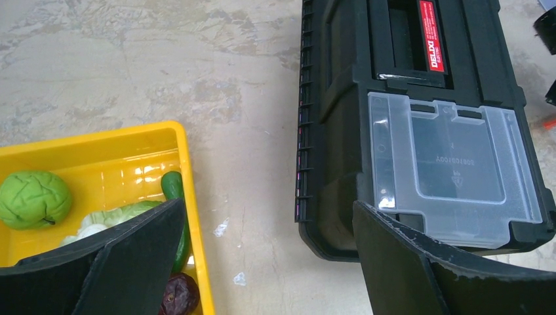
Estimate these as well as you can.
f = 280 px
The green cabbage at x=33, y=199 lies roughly 12 inches from the fingertips.
